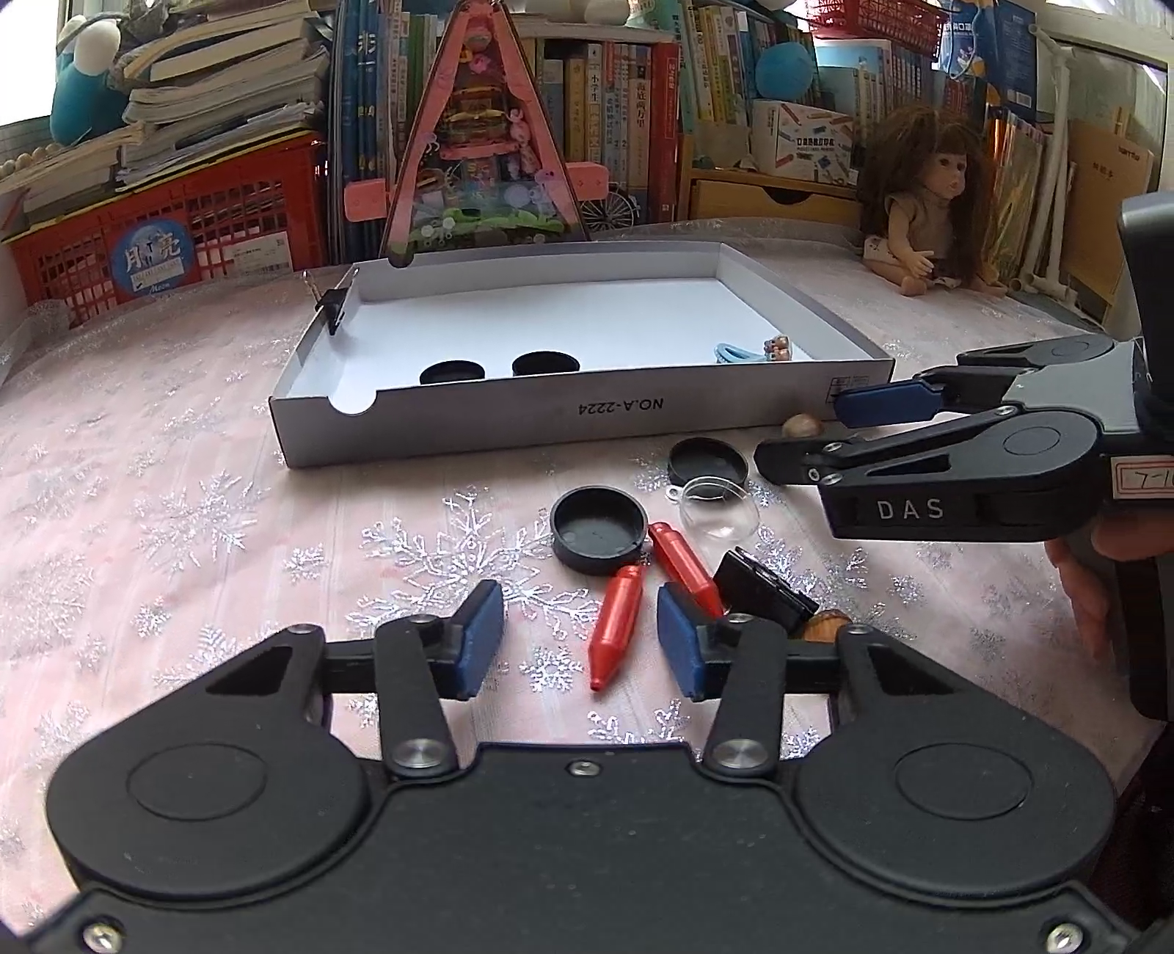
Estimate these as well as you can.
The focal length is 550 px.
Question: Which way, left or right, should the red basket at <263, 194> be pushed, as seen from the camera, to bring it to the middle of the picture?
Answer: right

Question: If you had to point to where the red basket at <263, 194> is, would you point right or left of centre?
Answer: left

